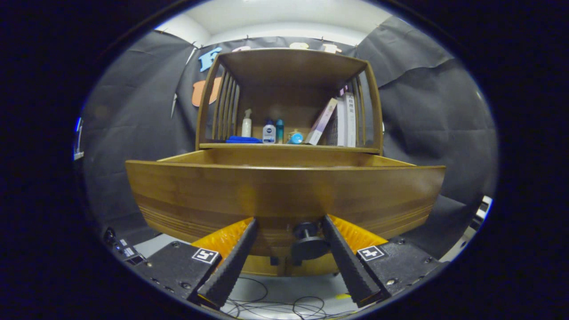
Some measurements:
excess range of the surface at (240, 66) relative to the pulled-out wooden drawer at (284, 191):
28.3 centimeters.
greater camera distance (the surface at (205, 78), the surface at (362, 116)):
The surface at (205, 78).
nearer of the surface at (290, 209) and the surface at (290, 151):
The surface at (290, 209).
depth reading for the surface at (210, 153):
34.2 centimeters.
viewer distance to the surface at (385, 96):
76.4 centimeters.
